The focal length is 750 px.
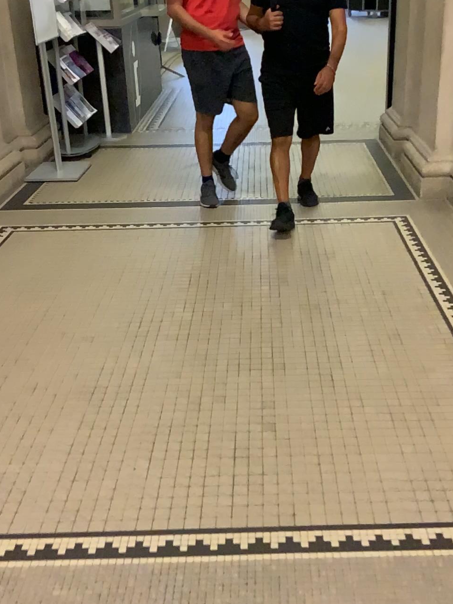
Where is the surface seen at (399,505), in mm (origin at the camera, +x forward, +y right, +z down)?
(2120, 485, 570)

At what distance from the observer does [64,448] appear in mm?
2450

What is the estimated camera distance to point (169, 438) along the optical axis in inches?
97.8

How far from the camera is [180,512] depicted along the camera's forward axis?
7.05 ft

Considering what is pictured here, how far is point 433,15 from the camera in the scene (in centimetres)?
450

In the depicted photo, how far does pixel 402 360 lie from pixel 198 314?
0.92 meters

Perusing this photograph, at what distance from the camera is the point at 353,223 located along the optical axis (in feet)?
14.1

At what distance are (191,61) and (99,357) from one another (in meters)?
2.26

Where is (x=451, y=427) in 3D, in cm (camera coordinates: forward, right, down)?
(244, 74, 41)

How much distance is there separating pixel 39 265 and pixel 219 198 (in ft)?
4.50

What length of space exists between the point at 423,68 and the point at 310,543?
3.66m

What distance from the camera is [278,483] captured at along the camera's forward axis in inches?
88.2

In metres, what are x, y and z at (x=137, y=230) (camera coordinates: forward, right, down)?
(4.34, -0.51, -0.42)

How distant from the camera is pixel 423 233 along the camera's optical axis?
4091 mm

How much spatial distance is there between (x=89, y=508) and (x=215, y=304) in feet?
4.50

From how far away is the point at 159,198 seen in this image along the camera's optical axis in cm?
488

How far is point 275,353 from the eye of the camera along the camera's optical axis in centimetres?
296
